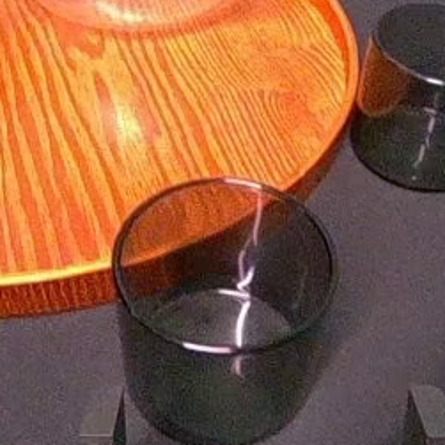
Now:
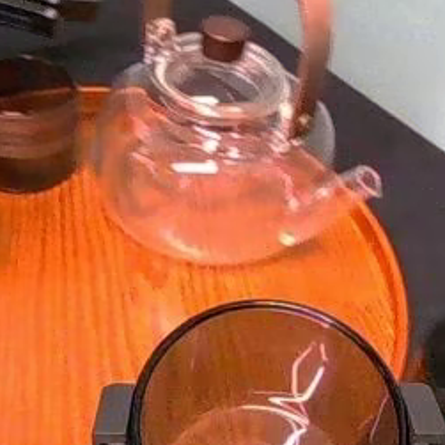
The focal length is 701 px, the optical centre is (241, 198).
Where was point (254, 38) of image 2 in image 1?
out of view
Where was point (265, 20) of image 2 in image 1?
out of view
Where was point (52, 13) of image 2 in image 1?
out of view
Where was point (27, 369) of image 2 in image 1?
out of view
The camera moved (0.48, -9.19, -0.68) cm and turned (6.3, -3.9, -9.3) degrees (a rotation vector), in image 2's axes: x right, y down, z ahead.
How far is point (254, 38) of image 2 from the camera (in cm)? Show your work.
In image 1: out of view, so can't triangulate
Depth by eye ≈ 65.0 cm
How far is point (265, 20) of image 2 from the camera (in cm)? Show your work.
In image 1: out of view, so can't triangulate
Depth by eye ≈ 68.0 cm
